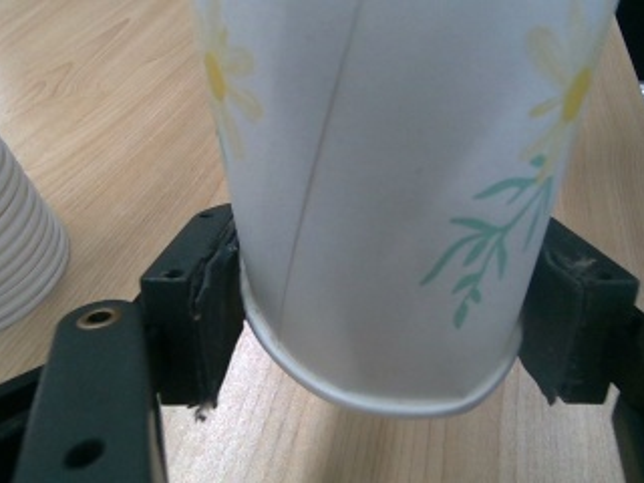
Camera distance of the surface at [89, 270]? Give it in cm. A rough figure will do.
19 cm
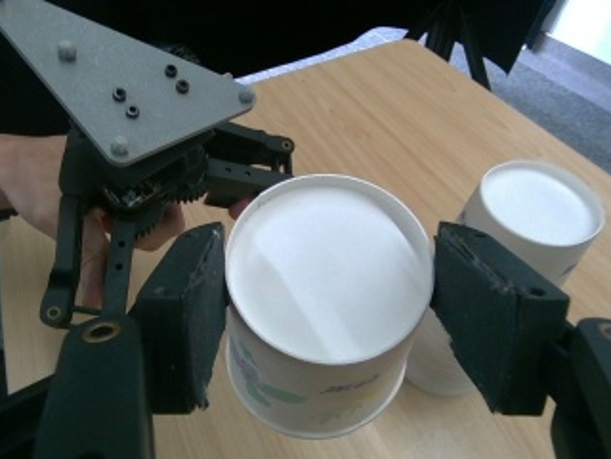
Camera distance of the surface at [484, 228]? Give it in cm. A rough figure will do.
20 cm
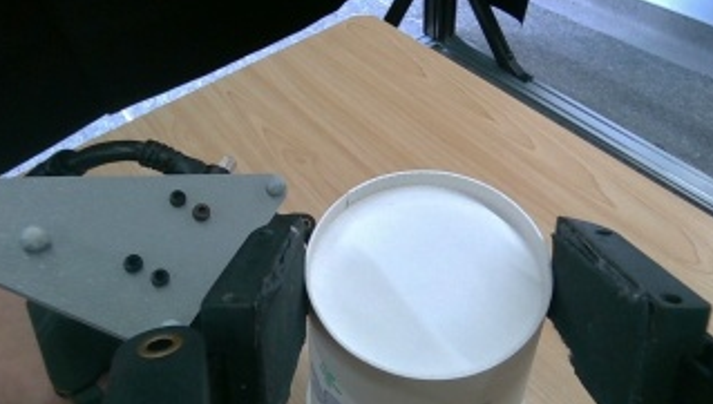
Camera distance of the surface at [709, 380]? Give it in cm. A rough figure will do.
6 cm
